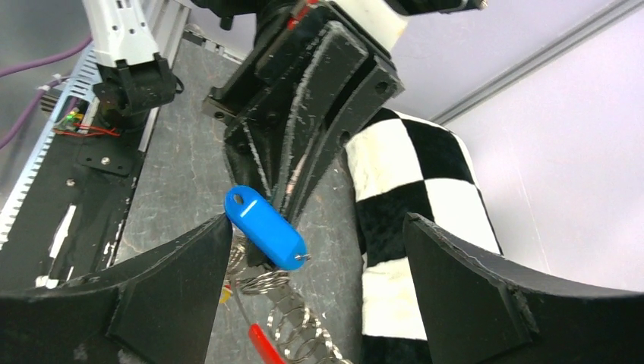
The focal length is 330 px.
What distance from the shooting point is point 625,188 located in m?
0.59

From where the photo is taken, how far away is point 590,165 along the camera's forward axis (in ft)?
2.11

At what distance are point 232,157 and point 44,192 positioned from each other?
388 mm

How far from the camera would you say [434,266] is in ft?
0.36

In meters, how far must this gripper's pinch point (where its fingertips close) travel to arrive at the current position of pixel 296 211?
0.02

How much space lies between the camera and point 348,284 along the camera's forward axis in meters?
0.65

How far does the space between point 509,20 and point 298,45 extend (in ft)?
2.42

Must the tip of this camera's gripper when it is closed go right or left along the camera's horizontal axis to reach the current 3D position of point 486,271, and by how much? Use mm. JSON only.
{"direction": "right", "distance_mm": 43}

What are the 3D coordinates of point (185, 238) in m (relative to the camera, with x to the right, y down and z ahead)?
(-0.046, 0.019, 0.111)

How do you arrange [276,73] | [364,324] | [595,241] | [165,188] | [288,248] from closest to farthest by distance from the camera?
[288,248]
[276,73]
[165,188]
[364,324]
[595,241]

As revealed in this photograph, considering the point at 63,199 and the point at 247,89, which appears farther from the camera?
the point at 63,199

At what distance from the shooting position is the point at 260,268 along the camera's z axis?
15.5 cm

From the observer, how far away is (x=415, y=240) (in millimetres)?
130

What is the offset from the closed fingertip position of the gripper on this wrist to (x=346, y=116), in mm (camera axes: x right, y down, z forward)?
(15, -51, 21)

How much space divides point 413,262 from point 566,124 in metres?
0.76

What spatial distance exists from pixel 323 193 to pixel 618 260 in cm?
54.9

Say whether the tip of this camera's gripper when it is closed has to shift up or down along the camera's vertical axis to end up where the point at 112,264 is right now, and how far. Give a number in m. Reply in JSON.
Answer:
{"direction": "down", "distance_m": 0.094}

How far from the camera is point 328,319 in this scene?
59.8 centimetres

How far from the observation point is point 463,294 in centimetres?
8.8

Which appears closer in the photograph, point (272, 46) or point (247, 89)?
point (272, 46)

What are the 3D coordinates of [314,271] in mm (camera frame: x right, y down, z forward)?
(-11, 167, 621)

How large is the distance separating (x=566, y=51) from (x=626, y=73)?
0.444 feet

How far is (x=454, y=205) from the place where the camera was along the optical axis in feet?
2.07

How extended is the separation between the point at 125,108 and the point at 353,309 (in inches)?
20.25

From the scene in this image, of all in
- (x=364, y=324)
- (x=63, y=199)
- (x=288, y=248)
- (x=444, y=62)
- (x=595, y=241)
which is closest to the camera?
(x=288, y=248)

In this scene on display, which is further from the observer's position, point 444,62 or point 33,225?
point 444,62

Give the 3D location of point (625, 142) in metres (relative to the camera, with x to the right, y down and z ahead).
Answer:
(0.570, -0.077, 0.609)
